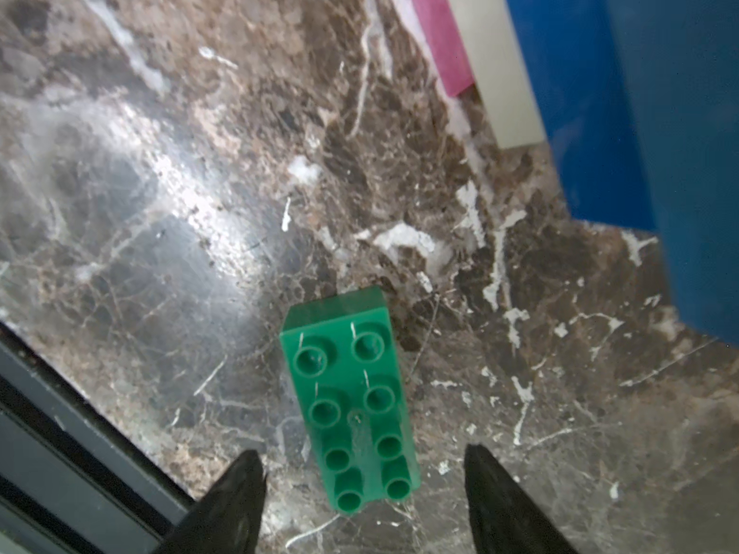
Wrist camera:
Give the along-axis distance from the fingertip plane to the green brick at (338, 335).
1.2 cm.
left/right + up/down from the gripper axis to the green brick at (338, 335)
0.8 cm to the left and 3.5 cm up.
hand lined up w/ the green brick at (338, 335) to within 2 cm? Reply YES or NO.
NO.
